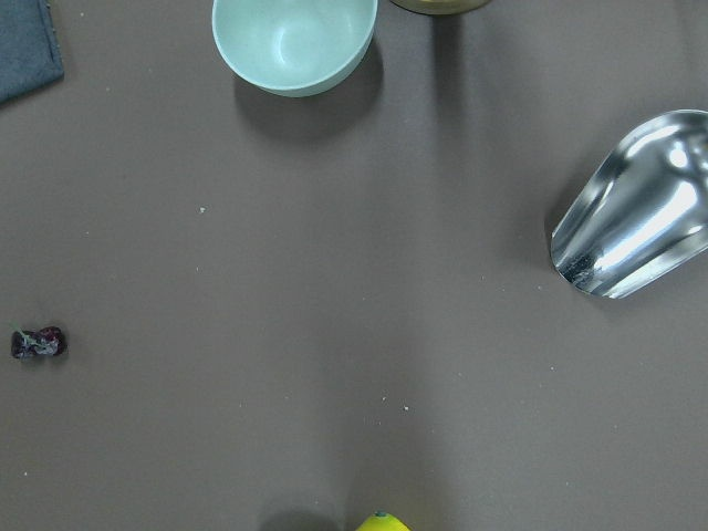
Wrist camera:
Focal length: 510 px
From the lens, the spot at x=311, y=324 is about 433mm away.
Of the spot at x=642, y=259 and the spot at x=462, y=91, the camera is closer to the spot at x=642, y=259.
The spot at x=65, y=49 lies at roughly 500mm from the camera.
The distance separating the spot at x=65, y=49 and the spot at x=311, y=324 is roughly 366mm.
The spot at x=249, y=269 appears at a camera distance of 447mm.
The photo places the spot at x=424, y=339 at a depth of 416mm.
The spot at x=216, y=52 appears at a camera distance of 471mm.
